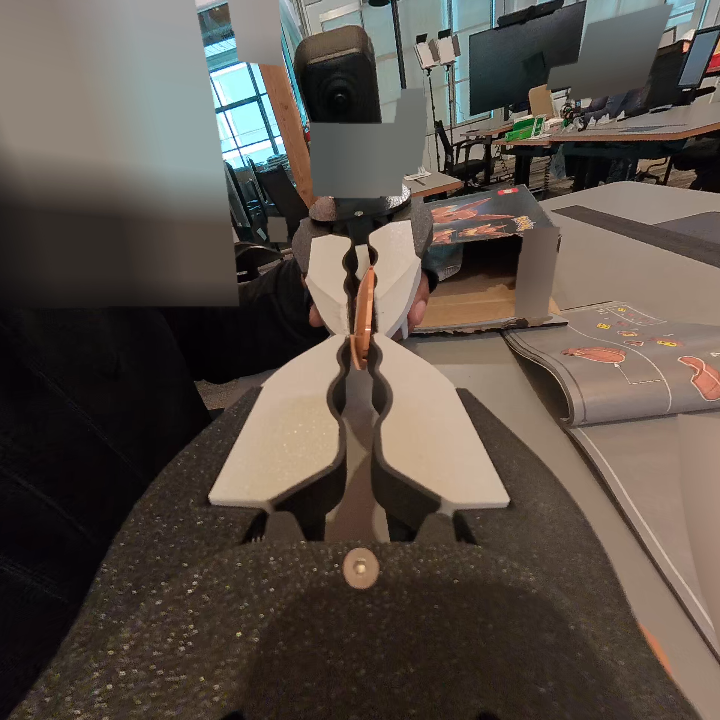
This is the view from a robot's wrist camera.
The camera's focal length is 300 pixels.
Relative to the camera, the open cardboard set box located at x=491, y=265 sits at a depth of 46.6 cm.
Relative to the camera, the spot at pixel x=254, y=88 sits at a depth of 480.0 cm.
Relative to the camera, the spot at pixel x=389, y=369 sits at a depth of 10.4 cm.
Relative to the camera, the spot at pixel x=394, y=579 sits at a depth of 4.8 cm.
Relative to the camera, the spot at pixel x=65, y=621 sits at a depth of 16.4 cm.
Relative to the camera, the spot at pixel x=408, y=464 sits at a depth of 7.2 cm.
